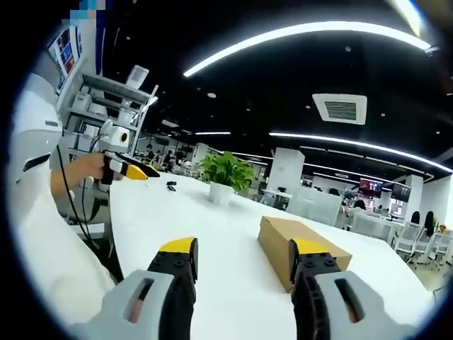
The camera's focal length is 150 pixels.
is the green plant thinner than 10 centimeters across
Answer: Nope.
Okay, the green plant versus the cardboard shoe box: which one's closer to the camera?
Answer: cardboard shoe box
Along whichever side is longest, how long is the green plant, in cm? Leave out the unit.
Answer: 33.8
